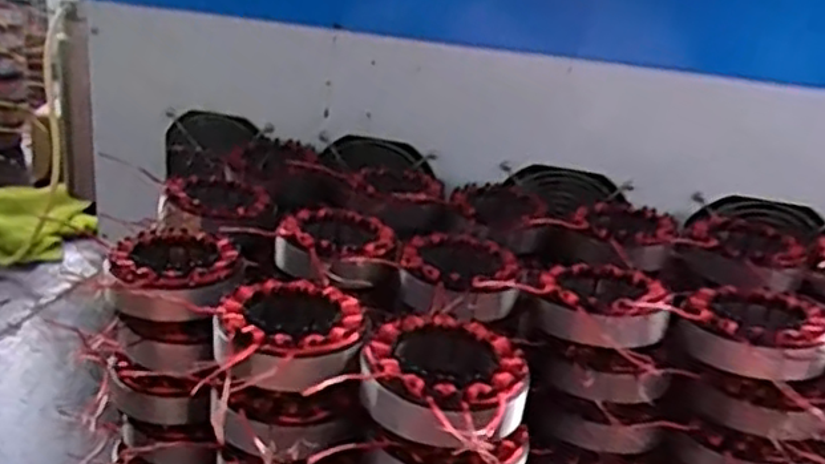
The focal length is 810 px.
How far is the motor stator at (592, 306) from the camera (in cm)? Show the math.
Edges: (534, 303), (669, 311)
Physical size ≈ 9.0 cm
Size in pixels = √((669 - 534)² + (311 - 303)²) = 135 px
Distance from the camera = focal length · physical size / size in pixels = 810 · 9.0 / 135 = 54.0 cm
